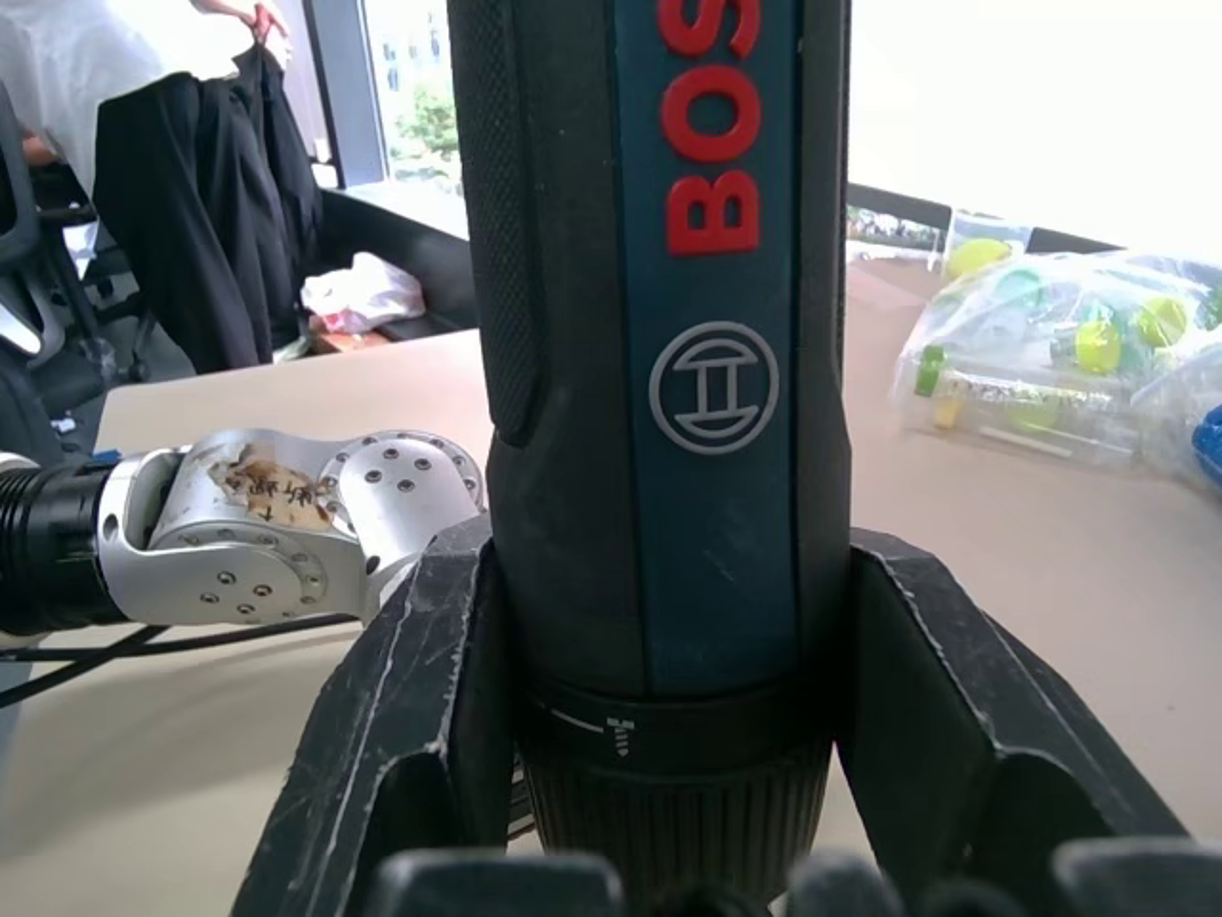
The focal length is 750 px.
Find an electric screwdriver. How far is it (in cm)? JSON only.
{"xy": [655, 167], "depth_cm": 5.9}
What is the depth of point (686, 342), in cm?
6.3
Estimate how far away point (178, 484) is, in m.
0.277
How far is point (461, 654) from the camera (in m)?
0.064
